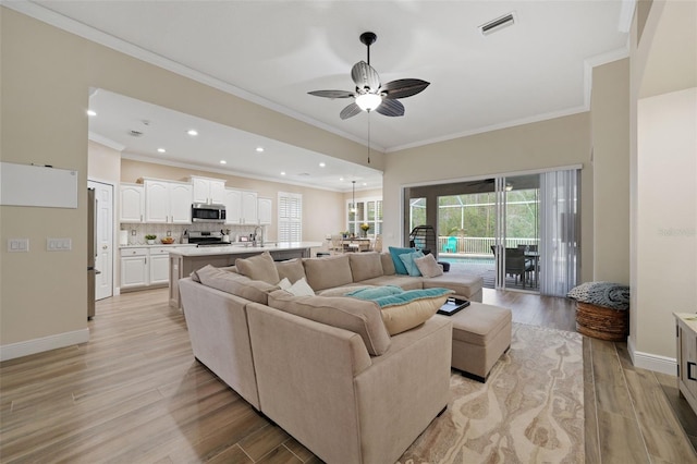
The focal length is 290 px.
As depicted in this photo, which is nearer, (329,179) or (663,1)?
(663,1)

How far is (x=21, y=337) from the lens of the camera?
2.61m

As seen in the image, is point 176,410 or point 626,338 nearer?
point 176,410

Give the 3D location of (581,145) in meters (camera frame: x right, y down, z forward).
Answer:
(3.82, -1.42, 4.68)

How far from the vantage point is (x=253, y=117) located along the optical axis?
4.29 meters

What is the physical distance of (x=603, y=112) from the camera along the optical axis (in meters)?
3.26

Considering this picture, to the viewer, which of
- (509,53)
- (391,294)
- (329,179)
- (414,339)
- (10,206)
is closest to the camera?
(414,339)

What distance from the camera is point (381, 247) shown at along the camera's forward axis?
7.95 metres

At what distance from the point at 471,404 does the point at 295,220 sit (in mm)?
7977

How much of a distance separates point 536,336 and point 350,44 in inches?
149

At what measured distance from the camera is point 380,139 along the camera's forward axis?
248 inches

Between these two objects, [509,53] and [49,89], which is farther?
[509,53]

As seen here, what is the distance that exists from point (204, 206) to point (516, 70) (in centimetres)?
642

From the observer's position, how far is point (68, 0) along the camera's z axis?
8.31 feet

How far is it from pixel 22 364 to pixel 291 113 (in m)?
4.31

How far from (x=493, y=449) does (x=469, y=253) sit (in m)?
10.1

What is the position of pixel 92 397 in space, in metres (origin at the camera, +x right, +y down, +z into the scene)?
(-1.83, 1.18, 2.04)

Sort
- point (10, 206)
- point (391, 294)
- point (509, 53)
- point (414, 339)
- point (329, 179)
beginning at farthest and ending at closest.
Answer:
point (329, 179) → point (509, 53) → point (10, 206) → point (391, 294) → point (414, 339)

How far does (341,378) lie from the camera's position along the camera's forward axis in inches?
47.2

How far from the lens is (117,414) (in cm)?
185

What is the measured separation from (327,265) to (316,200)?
21.3 feet

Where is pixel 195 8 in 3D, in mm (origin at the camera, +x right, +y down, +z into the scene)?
(-1377, -2014, 2566)

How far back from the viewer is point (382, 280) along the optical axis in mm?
4203
